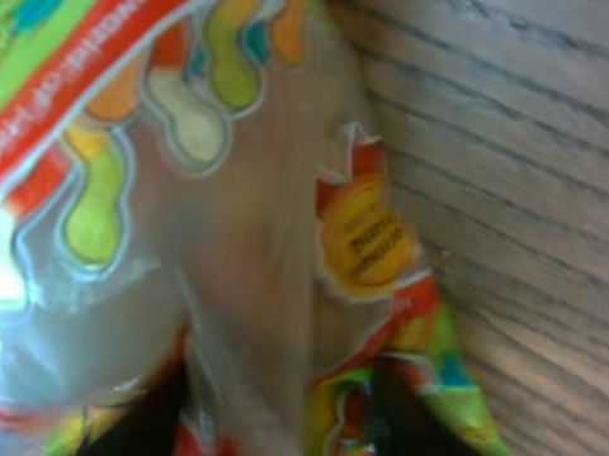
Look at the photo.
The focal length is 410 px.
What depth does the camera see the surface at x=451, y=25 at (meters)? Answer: 0.085 meters.
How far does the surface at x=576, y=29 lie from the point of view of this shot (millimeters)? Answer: 83 millimeters.
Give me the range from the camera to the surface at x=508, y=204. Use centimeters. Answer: 9.7 centimeters.
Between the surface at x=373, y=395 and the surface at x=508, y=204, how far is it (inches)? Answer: 2.1 inches.
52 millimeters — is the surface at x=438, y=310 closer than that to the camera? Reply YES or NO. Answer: NO.
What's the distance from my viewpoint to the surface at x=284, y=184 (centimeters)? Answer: 8.6 centimeters.
